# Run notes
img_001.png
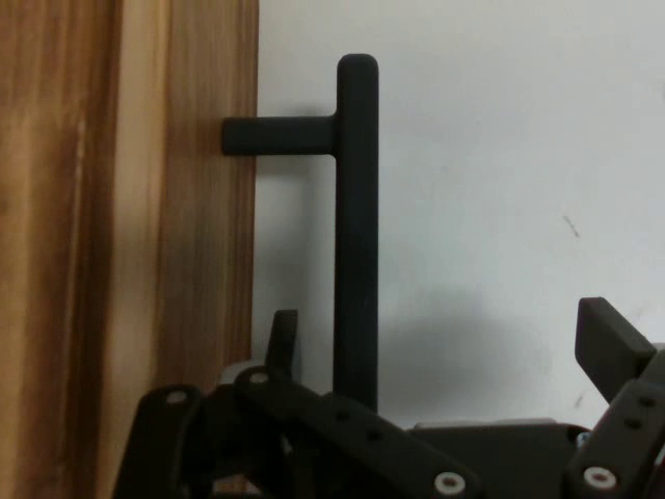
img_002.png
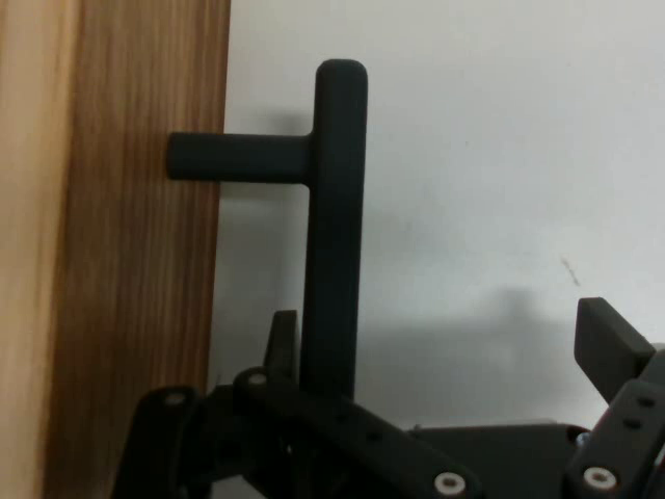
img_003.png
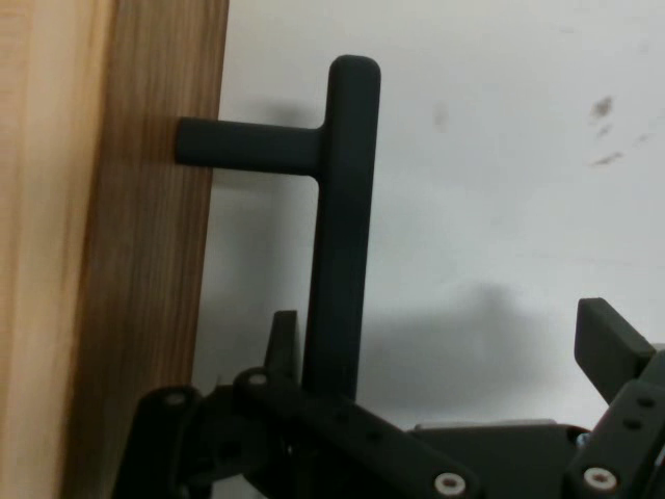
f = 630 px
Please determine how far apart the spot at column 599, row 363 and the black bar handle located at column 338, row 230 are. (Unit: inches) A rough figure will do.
3
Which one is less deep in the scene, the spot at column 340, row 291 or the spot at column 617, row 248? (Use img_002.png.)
spot at column 340, row 291
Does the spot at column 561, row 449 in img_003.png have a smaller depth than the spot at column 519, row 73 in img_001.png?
Yep.
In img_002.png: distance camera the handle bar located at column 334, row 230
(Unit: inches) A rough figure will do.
6
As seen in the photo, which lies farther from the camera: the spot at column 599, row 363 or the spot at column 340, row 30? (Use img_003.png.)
spot at column 340, row 30
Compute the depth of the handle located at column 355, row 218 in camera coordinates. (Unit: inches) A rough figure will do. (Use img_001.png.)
8
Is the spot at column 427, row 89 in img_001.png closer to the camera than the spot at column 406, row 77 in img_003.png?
Nope.
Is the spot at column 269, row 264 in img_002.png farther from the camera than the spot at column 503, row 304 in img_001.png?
Nope.
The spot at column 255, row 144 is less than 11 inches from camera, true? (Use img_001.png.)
Yep.
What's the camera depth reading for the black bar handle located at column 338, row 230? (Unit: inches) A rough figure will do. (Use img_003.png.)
6
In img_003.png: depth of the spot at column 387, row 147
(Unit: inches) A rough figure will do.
9
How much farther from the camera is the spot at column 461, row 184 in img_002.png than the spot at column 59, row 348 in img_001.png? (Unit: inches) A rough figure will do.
3
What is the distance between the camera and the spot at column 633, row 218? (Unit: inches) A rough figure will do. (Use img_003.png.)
9
